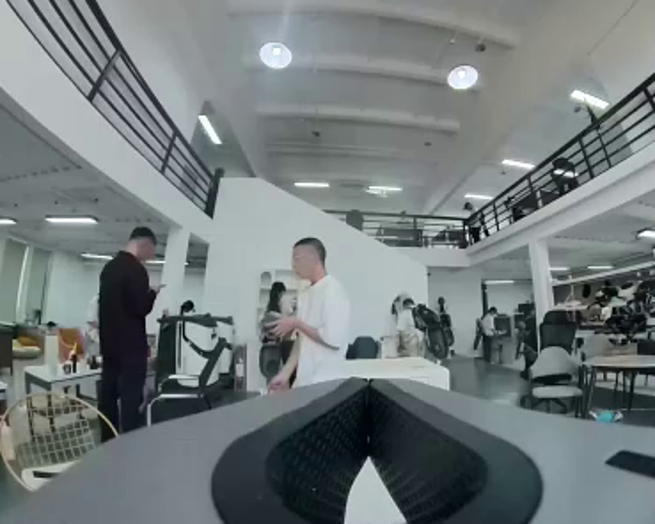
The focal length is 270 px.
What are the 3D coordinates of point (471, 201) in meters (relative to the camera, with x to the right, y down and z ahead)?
(4.974, -2.094, 8.298)

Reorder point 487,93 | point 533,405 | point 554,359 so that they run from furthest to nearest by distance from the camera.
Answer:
1. point 487,93
2. point 533,405
3. point 554,359

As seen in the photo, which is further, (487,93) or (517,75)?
(487,93)

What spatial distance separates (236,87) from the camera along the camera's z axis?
203.80 inches

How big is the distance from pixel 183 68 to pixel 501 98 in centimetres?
629.5

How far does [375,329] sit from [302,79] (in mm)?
5573

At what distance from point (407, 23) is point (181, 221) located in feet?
17.524

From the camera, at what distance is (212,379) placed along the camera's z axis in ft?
11.336

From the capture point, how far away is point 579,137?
2.705 meters

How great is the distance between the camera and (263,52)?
3.545 meters

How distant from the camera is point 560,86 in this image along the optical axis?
314.9cm

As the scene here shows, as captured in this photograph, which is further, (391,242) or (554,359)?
(391,242)

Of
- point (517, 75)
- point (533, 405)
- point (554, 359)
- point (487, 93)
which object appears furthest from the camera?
point (487, 93)

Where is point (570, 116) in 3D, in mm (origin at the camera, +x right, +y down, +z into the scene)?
(5577, -3395, 4162)

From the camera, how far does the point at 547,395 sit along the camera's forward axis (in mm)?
1730

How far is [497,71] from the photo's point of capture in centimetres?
433.2

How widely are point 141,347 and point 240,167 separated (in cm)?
673.0

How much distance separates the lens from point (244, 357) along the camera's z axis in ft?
13.575

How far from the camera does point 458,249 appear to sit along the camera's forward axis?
6.375 meters

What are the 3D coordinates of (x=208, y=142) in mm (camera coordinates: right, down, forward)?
(-3264, -3130, 6629)

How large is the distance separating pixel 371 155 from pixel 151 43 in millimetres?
6231

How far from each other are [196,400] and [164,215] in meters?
2.856

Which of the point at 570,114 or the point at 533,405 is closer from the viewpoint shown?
the point at 533,405
